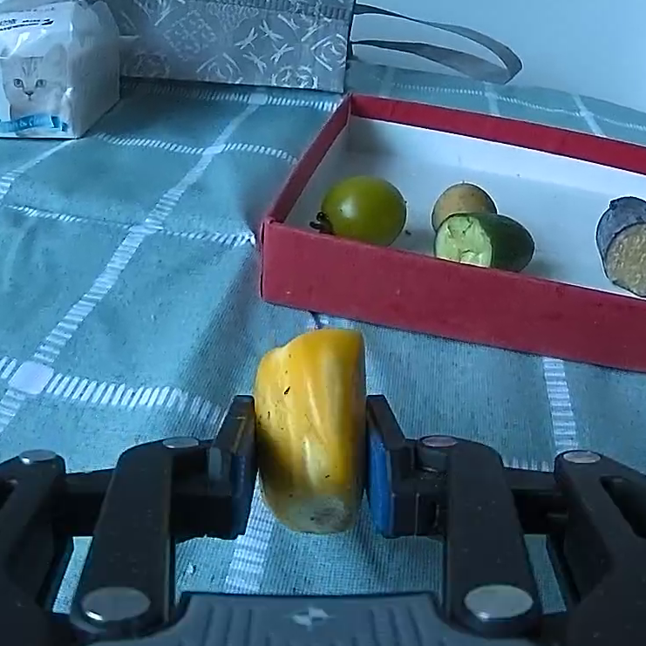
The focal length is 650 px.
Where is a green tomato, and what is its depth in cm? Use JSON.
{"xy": [364, 209], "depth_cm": 26.8}
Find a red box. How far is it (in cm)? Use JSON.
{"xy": [577, 316], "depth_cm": 21.9}
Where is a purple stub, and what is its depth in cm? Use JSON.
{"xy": [635, 248], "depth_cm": 26.7}
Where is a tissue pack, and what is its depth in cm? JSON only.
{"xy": [3, 80], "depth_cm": 35.6}
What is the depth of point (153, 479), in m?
0.088
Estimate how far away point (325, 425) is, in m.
0.125
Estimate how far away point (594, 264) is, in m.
0.297
